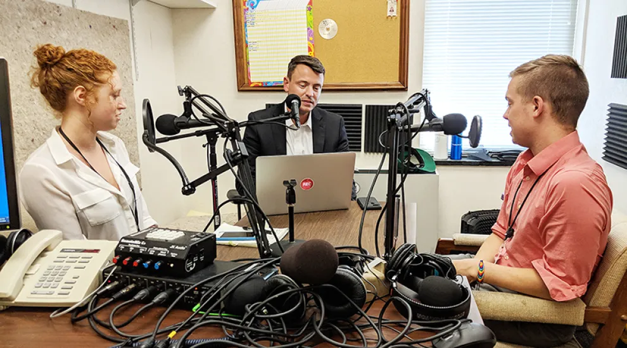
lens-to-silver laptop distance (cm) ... 203
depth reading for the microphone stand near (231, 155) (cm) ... 140
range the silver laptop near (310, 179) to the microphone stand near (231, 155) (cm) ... 66
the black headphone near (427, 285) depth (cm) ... 122
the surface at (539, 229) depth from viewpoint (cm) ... 165
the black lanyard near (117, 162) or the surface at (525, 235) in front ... surface at (525, 235)
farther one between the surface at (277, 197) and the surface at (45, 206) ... surface at (277, 197)
